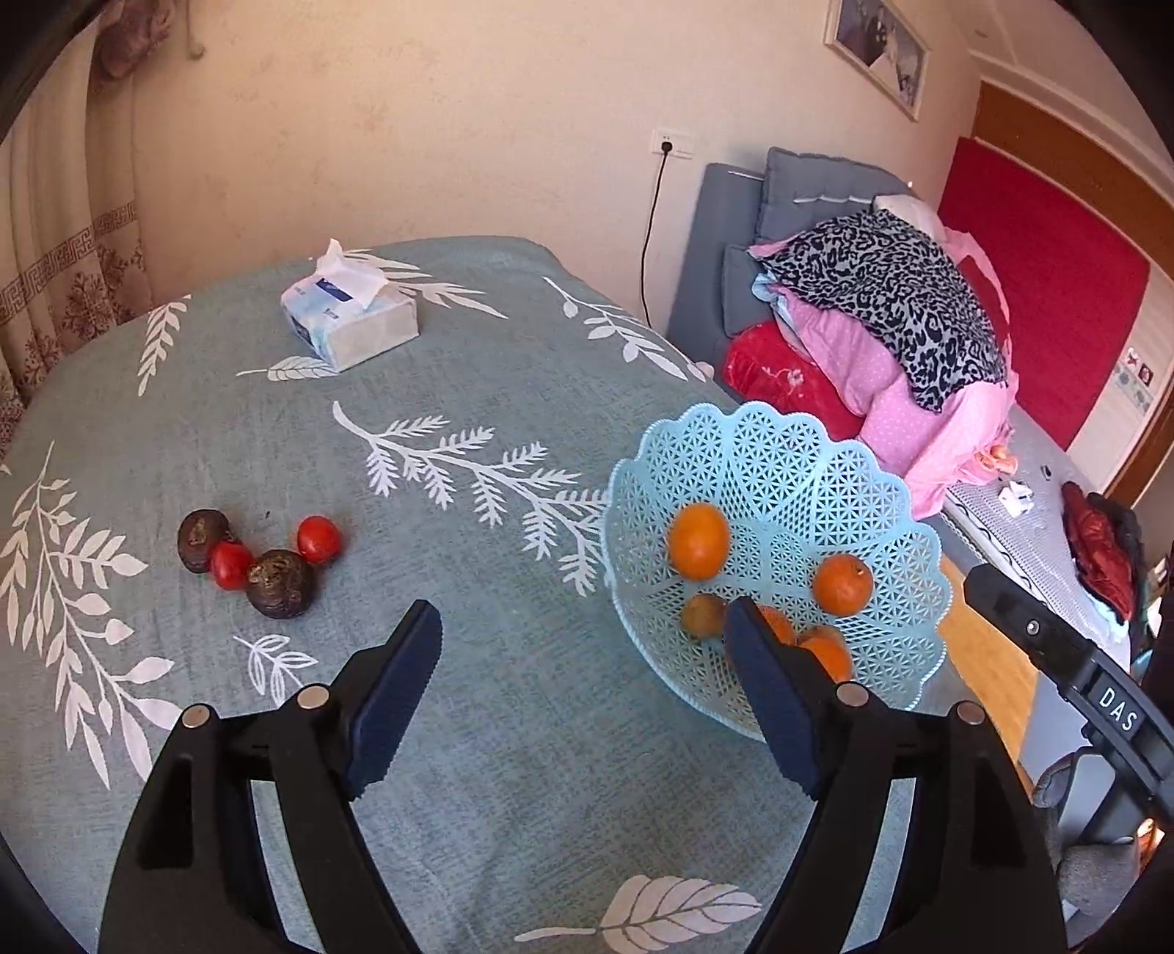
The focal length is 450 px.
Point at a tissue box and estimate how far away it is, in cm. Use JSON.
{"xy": [348, 312], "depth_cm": 31.6}
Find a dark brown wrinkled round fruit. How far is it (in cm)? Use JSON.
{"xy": [279, 588], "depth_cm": 18.9}
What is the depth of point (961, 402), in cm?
83.6
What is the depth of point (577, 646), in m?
0.219
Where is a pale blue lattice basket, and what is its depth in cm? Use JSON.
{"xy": [797, 498], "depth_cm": 28.9}
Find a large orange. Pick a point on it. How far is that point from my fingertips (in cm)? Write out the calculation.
Where the fingertips would meet: pixel (581, 602), depth ≈ 13.1 cm
Large orange: pixel (698, 534), depth ≈ 23.8 cm
Forward = object depth − fingertip depth = 23.8 − 13.1 = 10.7 cm
Right of the fingertips ≈ 6.3 cm
Down from the fingertips ≈ -0.8 cm
Straight-line distance = √(forward² + right² + down²) = √(10.7² + 6.3² + (-0.8)²) = 12.4 cm
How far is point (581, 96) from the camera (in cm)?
89.7
